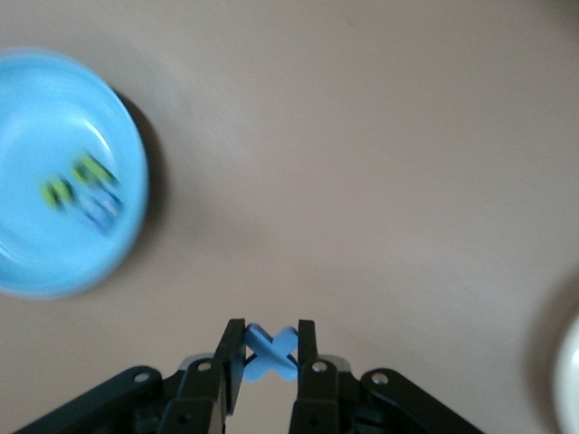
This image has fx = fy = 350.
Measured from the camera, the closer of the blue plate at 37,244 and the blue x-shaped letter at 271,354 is the blue x-shaped letter.
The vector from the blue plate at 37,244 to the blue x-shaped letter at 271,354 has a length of 273 millimetres.
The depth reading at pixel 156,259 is 310 millimetres.
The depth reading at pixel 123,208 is 301 millimetres.
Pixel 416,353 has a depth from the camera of 300 millimetres.
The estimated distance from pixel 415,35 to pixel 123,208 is 285 millimetres.
